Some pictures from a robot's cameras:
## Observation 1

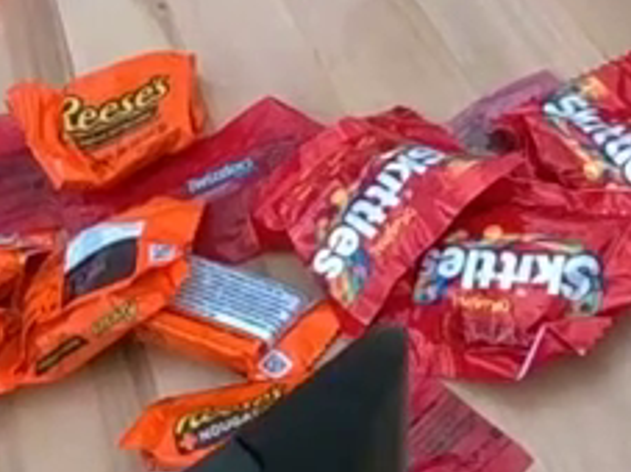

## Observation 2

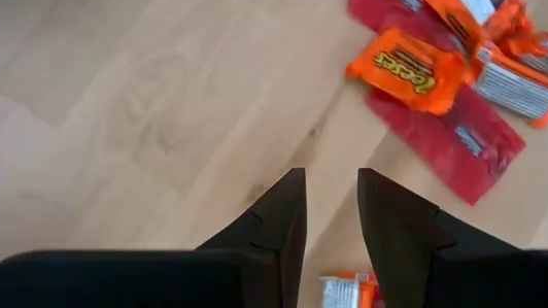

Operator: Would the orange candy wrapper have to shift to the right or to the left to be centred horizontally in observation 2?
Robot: left
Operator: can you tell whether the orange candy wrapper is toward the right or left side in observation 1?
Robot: left
